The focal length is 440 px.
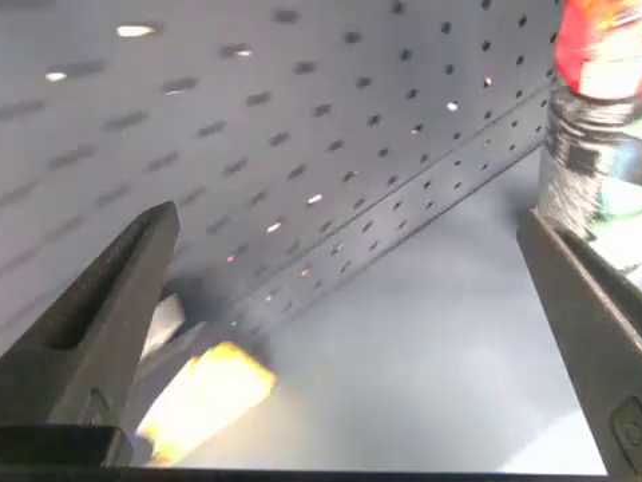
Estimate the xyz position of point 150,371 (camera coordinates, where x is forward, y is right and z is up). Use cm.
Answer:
(21.4, -8.4, -6.4)

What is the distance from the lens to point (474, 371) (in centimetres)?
26.5

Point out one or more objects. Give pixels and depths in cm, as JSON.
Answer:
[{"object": "can", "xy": [602, 147], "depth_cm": 18.2}]

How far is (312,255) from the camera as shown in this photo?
0.281 meters

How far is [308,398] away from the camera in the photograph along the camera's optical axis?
283mm

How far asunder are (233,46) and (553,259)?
136 mm

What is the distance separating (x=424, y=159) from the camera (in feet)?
0.901

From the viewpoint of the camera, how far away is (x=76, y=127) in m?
0.160

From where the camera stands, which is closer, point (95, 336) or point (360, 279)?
point (95, 336)

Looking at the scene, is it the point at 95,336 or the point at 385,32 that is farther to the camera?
the point at 385,32

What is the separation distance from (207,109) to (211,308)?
5.12 inches

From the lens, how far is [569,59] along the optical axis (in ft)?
0.543

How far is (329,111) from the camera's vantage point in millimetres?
215

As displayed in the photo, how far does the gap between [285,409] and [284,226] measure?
12.1 cm

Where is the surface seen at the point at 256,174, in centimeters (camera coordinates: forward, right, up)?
(21.8, -3.2, 3.3)

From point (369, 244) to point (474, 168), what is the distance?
90 mm

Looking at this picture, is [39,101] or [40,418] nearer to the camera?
[40,418]

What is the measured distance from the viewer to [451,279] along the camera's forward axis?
300mm
